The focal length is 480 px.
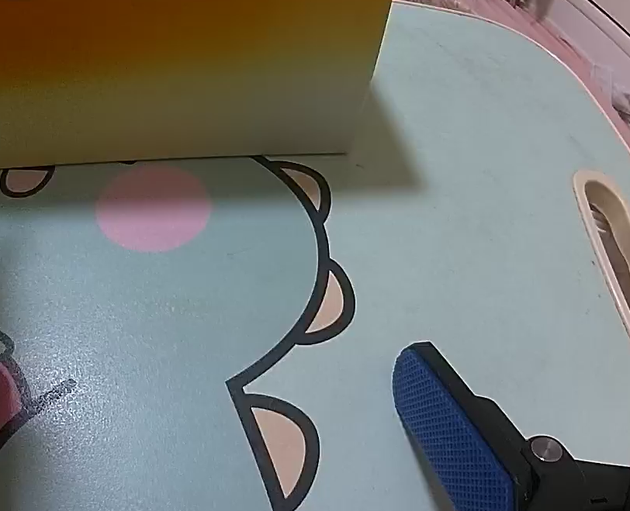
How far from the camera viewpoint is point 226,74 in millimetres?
136

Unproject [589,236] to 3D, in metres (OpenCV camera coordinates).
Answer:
(0.116, -0.005, 0.174)

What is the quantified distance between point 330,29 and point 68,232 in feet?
0.330

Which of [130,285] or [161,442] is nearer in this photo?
[161,442]

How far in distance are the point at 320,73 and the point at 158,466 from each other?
4.79 inches

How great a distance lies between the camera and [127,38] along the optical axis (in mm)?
115

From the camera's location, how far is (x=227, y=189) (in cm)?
15.5

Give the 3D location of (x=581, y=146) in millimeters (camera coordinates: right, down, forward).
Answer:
(141, -50, 214)

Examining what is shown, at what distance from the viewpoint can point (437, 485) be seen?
10.8 cm

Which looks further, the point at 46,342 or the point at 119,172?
the point at 119,172

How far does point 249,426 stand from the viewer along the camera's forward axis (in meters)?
0.108

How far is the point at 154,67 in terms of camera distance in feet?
0.418

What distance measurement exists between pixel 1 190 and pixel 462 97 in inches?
8.06

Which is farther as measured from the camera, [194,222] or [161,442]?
[194,222]

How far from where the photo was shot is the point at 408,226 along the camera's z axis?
157 millimetres

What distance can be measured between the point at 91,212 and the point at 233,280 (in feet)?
0.165

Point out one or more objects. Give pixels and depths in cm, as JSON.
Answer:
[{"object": "box", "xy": [67, 79], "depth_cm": 12.0}]

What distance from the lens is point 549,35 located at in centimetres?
79.2
